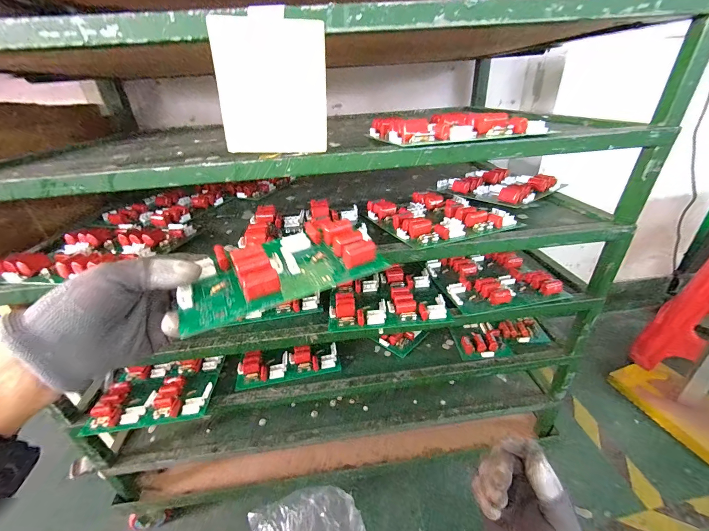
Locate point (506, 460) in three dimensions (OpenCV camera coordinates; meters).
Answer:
(0.140, 0.180, 0.281)

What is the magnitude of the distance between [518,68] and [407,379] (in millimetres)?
917

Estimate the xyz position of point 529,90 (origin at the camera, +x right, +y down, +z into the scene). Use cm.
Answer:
(49.2, -49.3, 85.5)

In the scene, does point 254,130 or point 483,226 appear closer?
point 254,130

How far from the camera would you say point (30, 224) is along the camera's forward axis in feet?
1.726

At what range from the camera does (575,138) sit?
33.3cm

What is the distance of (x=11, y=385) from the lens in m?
0.195

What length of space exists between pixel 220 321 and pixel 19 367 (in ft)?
0.401

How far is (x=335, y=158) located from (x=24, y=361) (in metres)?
0.285

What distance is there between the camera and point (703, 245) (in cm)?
105.7

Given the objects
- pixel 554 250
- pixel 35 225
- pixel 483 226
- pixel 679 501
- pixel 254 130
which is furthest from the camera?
pixel 554 250

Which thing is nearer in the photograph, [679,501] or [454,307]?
[454,307]

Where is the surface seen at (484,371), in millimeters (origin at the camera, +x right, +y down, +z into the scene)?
(220, 181, 517)

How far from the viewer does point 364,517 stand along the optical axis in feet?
2.025

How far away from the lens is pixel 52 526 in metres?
0.643

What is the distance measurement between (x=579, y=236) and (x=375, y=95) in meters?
0.683

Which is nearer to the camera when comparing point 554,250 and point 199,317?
point 199,317

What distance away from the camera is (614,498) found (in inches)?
24.88

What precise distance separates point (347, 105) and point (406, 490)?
953 millimetres

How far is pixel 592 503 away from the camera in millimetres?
621

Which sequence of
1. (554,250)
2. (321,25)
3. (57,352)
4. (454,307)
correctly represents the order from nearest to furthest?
(57,352) → (321,25) → (454,307) → (554,250)

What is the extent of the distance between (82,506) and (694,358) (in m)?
1.471

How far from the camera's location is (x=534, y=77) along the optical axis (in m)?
0.839
